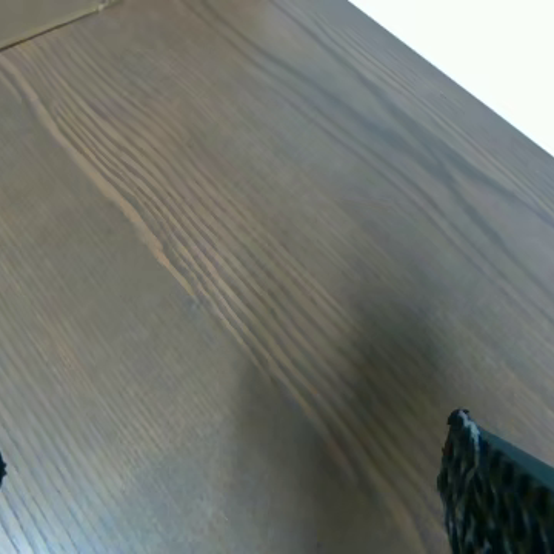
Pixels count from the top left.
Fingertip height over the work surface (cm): 21.7
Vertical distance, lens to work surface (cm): 31.6
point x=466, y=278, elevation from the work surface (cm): 0.0
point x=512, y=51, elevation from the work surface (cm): 5.0
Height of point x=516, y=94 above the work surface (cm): 2.3
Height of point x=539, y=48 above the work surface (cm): 6.6
